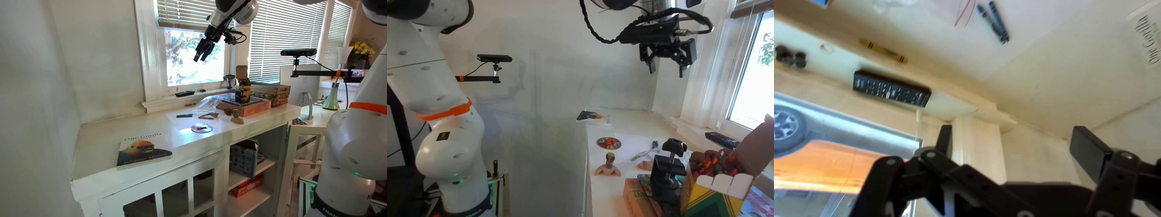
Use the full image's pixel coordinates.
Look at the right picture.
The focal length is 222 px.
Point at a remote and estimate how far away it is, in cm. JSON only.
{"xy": [891, 90], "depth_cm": 39.9}
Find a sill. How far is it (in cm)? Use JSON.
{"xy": [951, 104], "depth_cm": 46.2}
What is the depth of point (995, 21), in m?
0.388
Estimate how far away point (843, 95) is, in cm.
40.1
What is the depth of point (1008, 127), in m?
0.555
